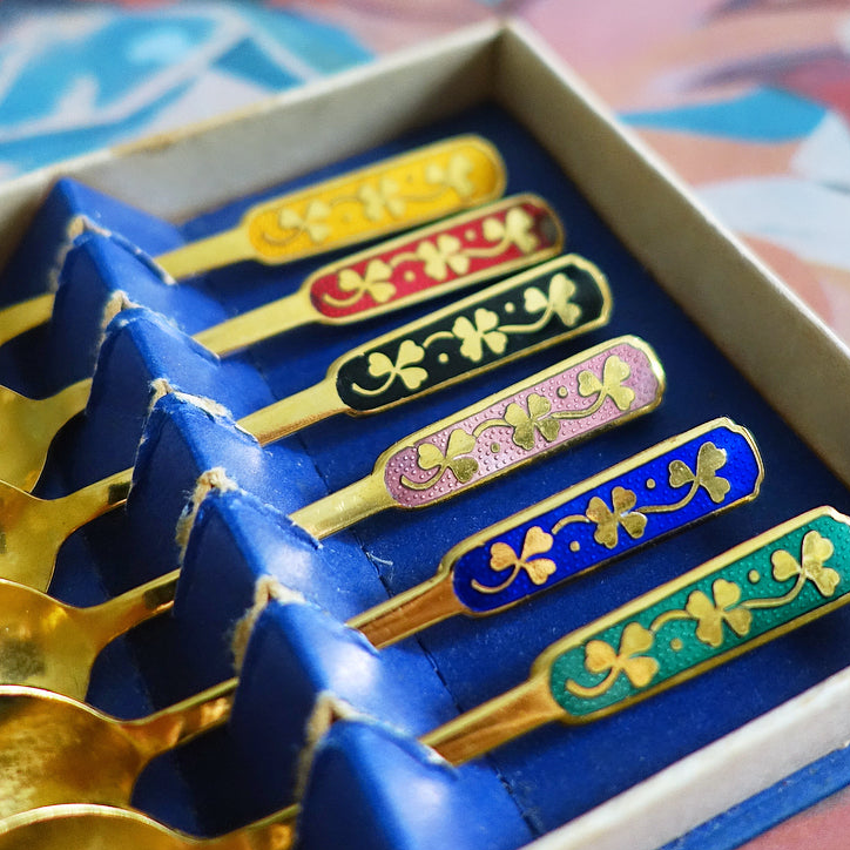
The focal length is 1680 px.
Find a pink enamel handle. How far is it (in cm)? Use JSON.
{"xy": [527, 423], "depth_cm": 16.7}
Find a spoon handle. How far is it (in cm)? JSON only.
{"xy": [676, 631], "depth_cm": 15.3}
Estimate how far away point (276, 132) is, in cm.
19.4
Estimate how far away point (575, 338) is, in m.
0.18
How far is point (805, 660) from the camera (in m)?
0.16
